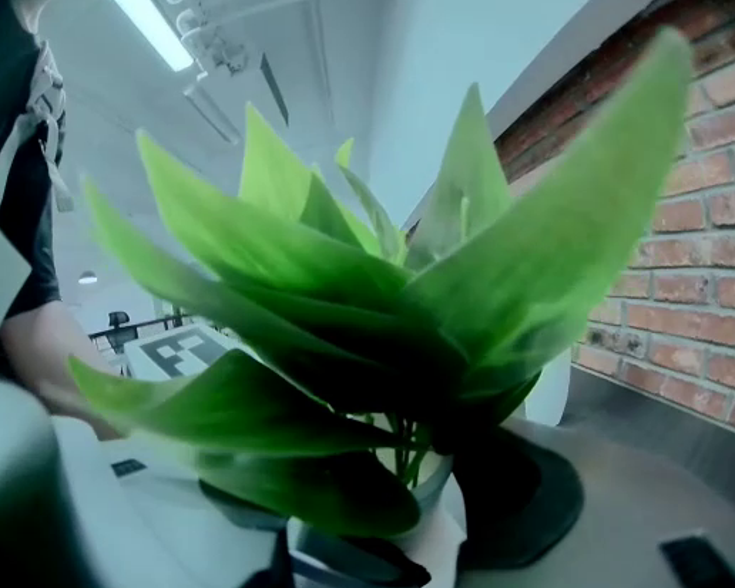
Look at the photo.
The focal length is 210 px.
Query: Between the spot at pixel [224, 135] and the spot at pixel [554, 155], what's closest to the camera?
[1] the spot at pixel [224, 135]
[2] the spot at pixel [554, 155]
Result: 2
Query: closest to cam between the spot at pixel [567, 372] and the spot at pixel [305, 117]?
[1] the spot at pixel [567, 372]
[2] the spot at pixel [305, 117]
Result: 1
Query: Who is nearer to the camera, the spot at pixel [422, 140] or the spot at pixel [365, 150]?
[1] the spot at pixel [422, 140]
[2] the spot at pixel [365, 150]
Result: 1
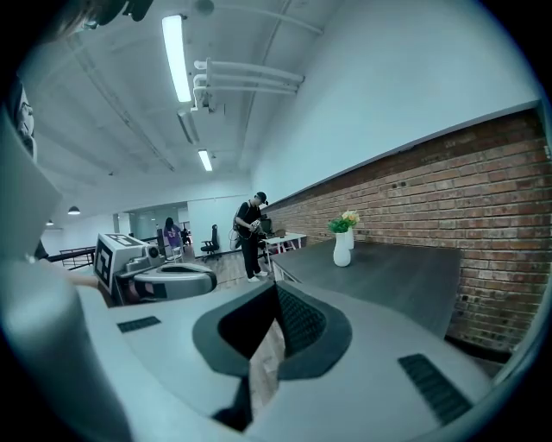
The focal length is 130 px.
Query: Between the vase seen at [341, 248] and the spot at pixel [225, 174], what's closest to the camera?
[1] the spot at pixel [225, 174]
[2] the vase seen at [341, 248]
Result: 2
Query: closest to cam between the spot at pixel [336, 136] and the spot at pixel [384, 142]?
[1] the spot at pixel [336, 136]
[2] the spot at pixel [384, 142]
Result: 2
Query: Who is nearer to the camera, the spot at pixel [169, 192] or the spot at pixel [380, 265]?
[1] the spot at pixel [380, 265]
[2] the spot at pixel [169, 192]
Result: 1
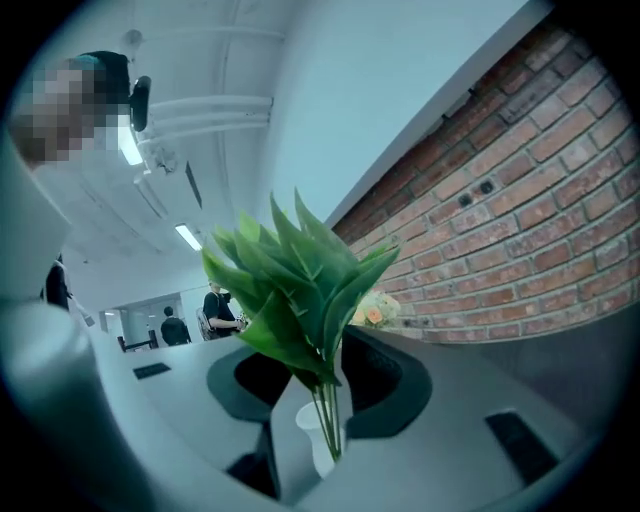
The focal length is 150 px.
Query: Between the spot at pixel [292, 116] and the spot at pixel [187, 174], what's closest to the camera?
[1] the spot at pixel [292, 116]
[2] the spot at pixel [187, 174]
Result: 1
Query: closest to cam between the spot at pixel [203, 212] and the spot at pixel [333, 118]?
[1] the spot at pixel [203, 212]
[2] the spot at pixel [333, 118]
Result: 2
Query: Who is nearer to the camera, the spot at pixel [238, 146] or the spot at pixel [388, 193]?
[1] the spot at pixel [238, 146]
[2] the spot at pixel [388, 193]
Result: 2
